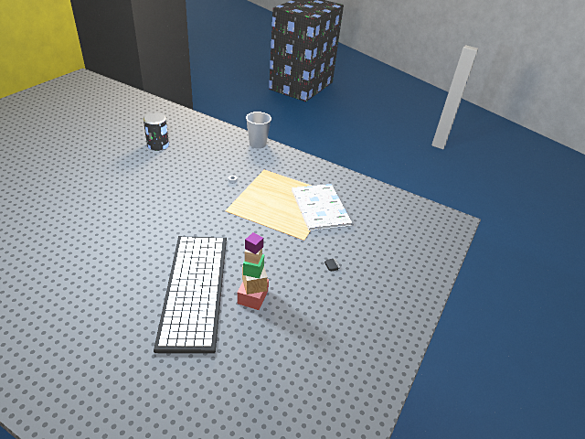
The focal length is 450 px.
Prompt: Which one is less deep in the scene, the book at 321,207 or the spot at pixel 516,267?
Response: The book at 321,207.

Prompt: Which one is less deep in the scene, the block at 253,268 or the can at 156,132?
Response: The block.

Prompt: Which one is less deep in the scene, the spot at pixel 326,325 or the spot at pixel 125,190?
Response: The spot at pixel 326,325.

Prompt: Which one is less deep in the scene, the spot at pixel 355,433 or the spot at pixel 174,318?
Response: The spot at pixel 355,433.

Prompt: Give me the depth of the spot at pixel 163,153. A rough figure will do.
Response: 1.6 m.

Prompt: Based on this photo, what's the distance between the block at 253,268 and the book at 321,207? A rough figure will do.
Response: 0.4 m.

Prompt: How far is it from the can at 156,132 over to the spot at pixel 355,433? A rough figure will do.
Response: 1.1 m.

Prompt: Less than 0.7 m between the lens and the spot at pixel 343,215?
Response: No.

